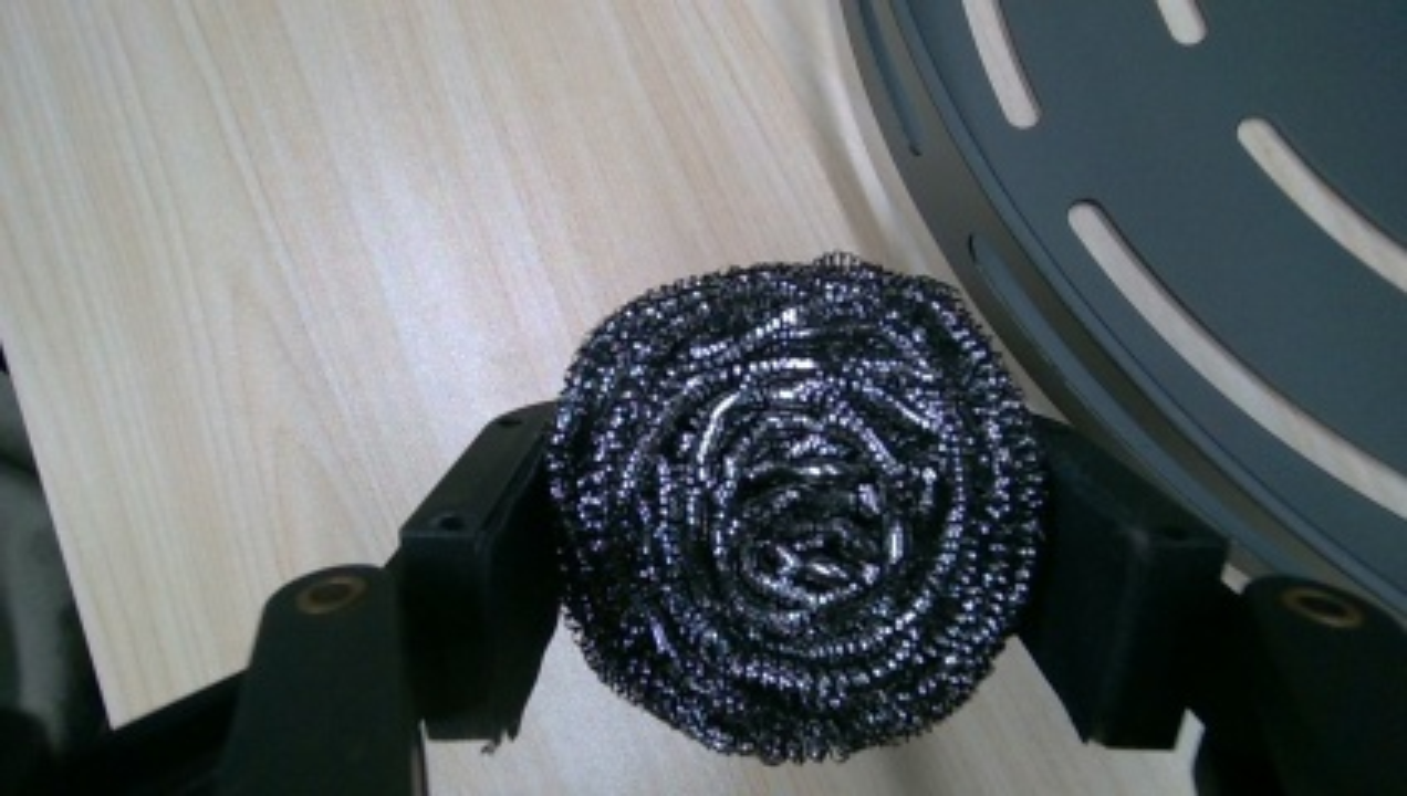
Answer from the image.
### Where along the depth axis is the round steel wool scourer, counting from the camera (cm)?
6.3 cm

### Teleop here, how wide is the round steel wool scourer so I can set the jaws (cm)?
4.5 cm

